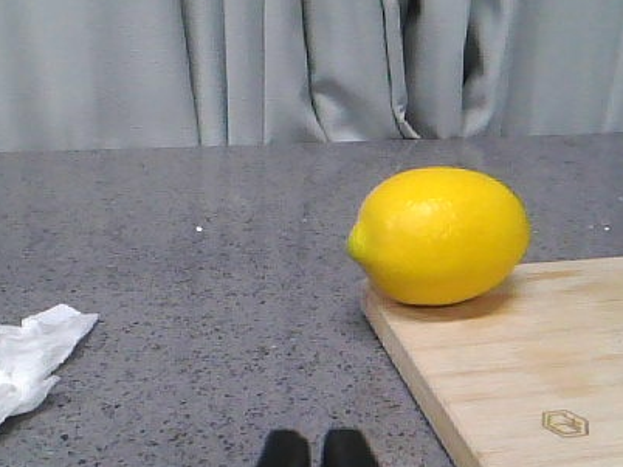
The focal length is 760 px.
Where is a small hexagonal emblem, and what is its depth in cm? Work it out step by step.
Position in the image: (564, 422)
Edges: (543, 423), (588, 423)
Span in the image = 588 − 543 = 45 px
Real span ≈ 1.7 cm
Depth = focal length × real span ÷ span in the image = 760 × 1.7 ÷ 45 = 28.7 cm
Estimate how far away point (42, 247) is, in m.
0.467
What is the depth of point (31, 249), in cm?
46.4
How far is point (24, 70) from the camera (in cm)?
64.0
